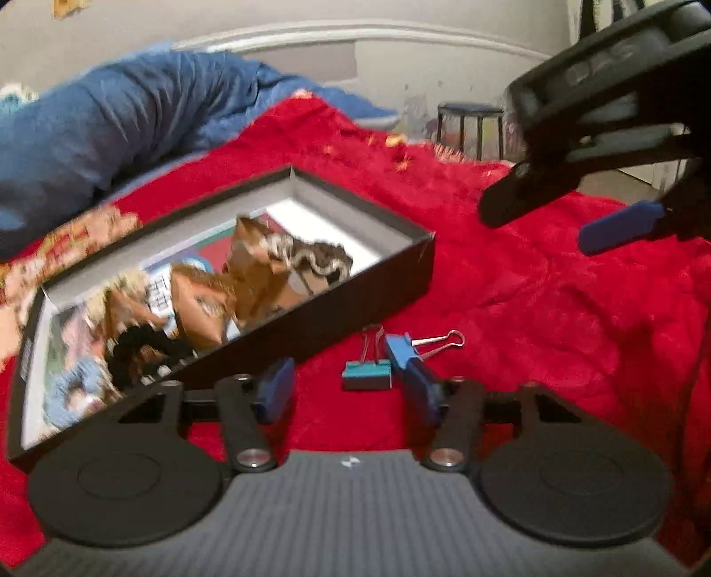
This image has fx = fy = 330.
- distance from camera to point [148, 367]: 16 centimetres
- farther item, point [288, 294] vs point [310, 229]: point [310, 229]
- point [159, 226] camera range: 30 centimetres
